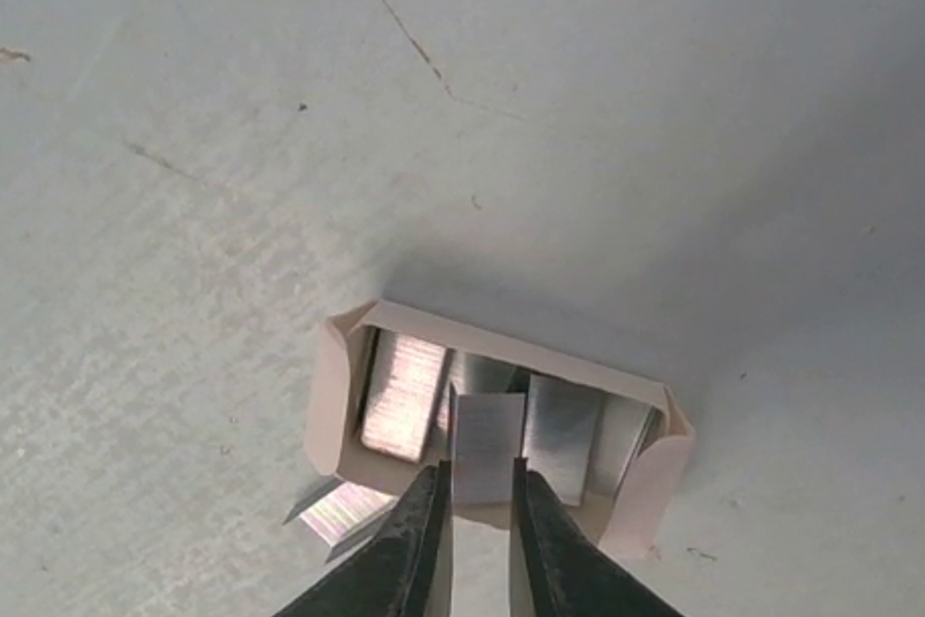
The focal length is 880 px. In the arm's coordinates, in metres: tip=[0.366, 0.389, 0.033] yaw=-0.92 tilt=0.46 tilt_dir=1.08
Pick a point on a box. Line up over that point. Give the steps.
Box: at (616, 518)
Going straight down, the gripper lands at: (499, 428)
Error right in the picture ≈ 0.024 m
Error up in the picture ≈ -0.012 m
Picture right, in the arm's axes = (cos(yaw), sin(yaw)) = (cos(-0.92), sin(-0.92)) = (0.606, -0.796)
Picture up, in the arm's axes = (-sin(yaw), cos(yaw)) = (0.796, 0.606)
Move = error right * picture right + error up * picture up = 0.024 * (0.606, -0.796) + (-0.012) * (0.796, 0.606) = (0.005, -0.026) m
New position = tip + move = (0.366, 0.389) + (0.005, -0.026) = (0.371, 0.363) m
Distance to move = sqrt(0.005^2 + (-0.026)^2) = 0.026 m
Already lined up (within 0.02 m)? 0.026 >= 0.02, so no
